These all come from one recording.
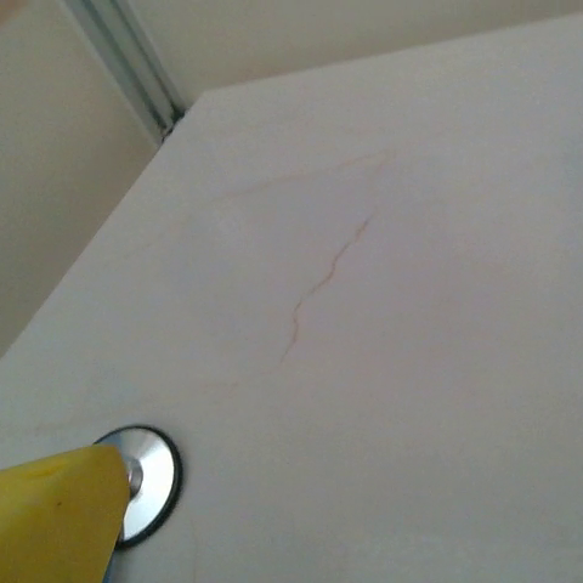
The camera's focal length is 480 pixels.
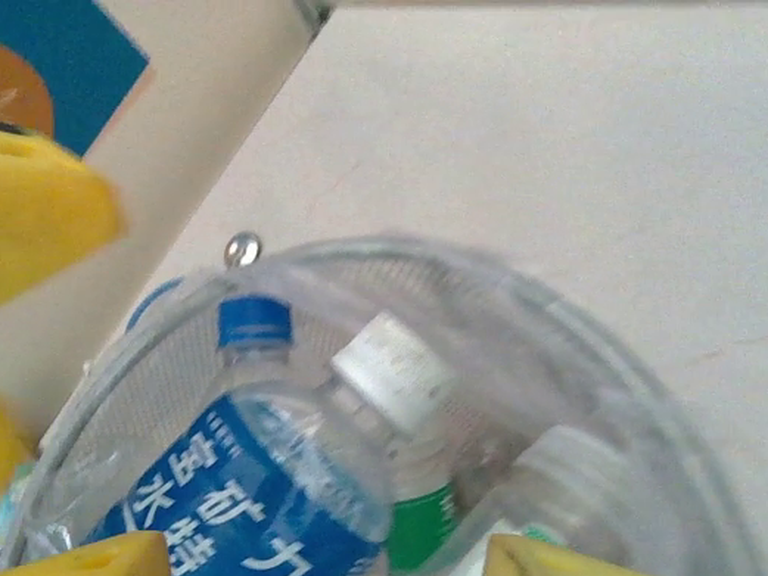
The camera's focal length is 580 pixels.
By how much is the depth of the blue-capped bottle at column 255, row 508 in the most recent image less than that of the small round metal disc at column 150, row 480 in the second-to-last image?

4.6 cm

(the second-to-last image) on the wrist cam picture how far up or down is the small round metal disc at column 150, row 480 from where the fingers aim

down 7.5 cm

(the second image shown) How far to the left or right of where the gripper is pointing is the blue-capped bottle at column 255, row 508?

left 1.7 cm

